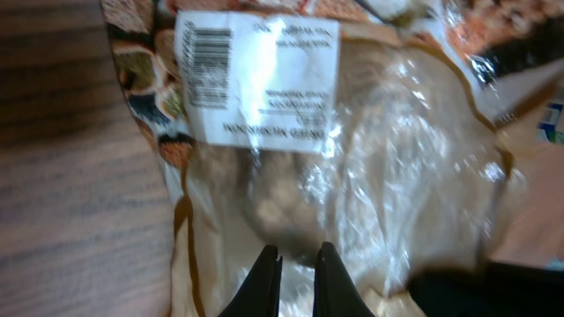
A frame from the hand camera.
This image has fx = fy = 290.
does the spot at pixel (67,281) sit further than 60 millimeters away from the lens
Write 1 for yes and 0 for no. 1
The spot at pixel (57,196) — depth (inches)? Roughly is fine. 4 inches
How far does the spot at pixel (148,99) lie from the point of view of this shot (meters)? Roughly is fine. 0.10 meters
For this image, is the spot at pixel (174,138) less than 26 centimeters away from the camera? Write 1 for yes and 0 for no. 1
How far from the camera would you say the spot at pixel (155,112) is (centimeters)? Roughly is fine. 10 centimeters
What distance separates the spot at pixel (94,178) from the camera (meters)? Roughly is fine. 0.10 meters
